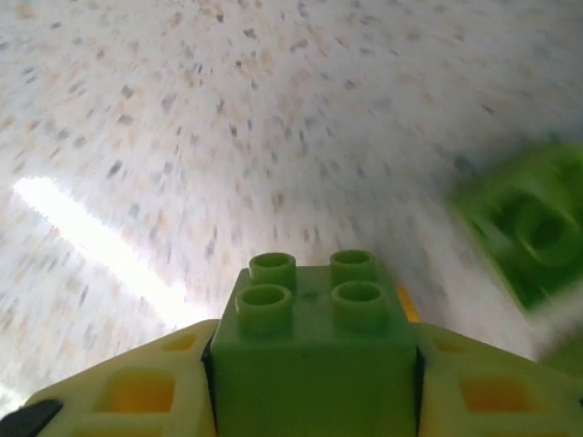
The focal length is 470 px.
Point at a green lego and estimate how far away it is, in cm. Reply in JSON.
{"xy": [315, 353], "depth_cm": 7.1}
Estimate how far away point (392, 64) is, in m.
0.127
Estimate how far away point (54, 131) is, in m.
0.131
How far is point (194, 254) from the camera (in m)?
0.136
